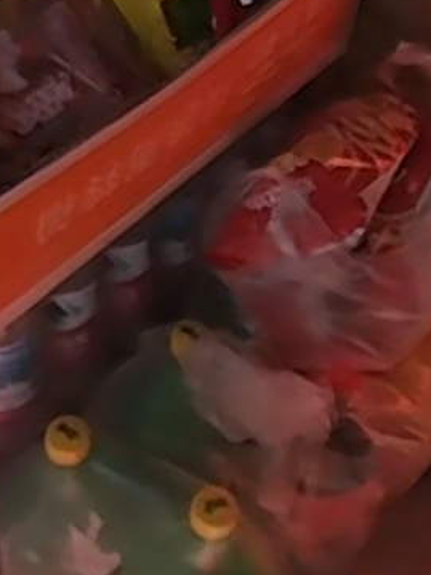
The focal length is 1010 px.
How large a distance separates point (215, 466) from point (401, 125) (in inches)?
10.56

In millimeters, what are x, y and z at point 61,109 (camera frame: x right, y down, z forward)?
(-87, -100, 560)

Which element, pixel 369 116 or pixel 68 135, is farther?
pixel 369 116

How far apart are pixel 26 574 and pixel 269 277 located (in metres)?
0.268

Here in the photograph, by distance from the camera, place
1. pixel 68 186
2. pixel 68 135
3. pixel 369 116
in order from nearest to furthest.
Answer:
pixel 68 186 < pixel 68 135 < pixel 369 116

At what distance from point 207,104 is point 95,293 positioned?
0.766ft

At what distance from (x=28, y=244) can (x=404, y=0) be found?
0.379 m

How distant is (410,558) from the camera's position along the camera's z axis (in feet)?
3.041

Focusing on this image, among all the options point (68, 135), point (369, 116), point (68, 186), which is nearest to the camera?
point (68, 186)

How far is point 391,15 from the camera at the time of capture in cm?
75.8

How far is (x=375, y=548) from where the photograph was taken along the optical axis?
912 mm

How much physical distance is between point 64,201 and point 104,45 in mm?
163

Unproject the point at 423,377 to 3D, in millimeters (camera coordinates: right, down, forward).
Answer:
(163, 69, 809)

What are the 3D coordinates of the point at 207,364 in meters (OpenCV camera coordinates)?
(-0.006, 0.052, 0.704)

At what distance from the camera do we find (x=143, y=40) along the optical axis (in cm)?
65.5

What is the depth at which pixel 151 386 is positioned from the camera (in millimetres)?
750

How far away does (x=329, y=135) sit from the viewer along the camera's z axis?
659 millimetres

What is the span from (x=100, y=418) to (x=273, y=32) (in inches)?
12.70

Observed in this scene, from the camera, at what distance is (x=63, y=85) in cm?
56.5

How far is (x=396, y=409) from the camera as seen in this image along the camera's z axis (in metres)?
0.770

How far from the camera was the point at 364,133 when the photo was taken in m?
0.676
